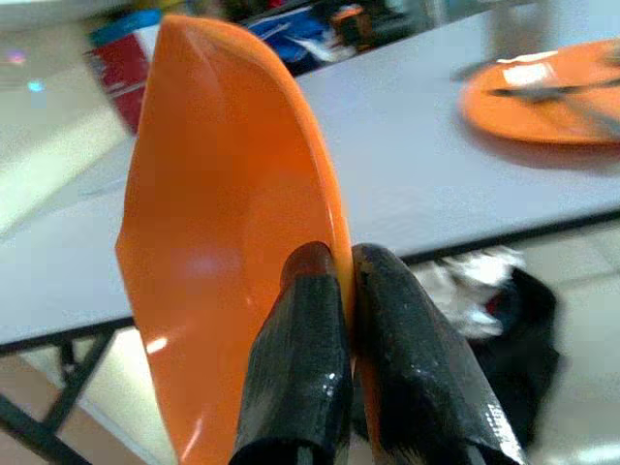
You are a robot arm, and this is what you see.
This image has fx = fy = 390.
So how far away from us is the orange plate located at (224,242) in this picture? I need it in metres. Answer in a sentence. The estimated depth of the orange plate located at (224,242) from the camera is 0.192 meters.
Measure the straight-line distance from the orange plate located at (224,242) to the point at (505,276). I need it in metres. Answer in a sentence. The orange plate located at (224,242) and the point at (505,276) sit about 0.733 meters from each other.
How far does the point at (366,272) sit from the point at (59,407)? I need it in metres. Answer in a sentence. The distance separating the point at (59,407) and the point at (366,272) is roughly 0.680 meters.
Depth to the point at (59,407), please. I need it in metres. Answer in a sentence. Relative to the camera, the point at (59,407) sits at a depth of 0.580 meters.
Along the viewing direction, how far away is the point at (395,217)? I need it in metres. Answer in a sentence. The point at (395,217) is at a depth of 0.285 meters.
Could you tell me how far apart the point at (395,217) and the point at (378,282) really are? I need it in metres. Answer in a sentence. The 3D distance between the point at (395,217) and the point at (378,282) comes to 0.218 meters.
